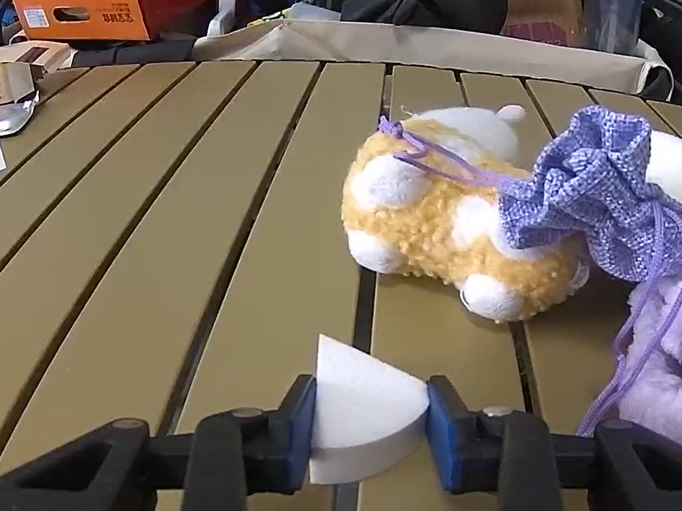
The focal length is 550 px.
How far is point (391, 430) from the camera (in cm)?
13.6
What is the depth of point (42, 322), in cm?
20.0
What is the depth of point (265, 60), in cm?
49.2
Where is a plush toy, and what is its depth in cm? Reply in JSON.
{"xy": [412, 219], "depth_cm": 20.2}
